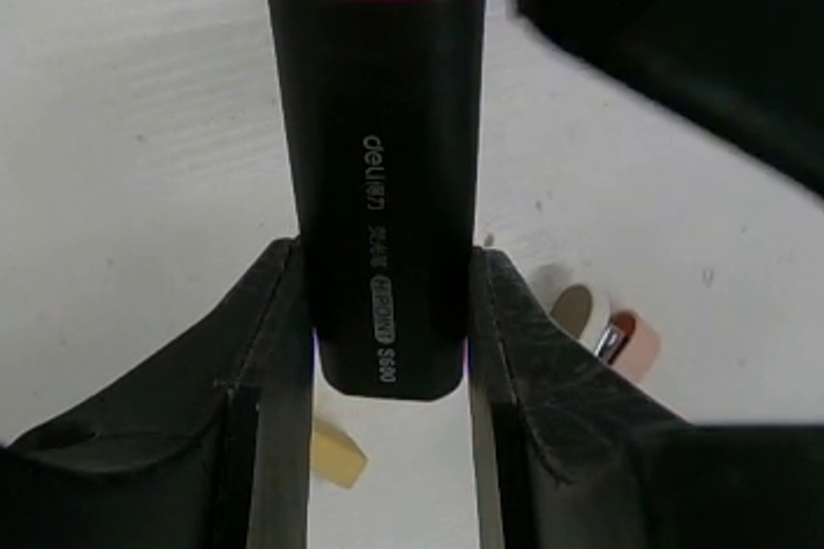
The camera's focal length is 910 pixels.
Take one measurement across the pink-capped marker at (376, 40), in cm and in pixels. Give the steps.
Real span ≈ 2.6 cm
Opposite edges: (275, 40), (480, 40)
Apparent span = 480 - 275 = 205 px
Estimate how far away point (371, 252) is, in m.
0.131
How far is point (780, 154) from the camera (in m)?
0.080
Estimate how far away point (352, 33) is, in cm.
11.1
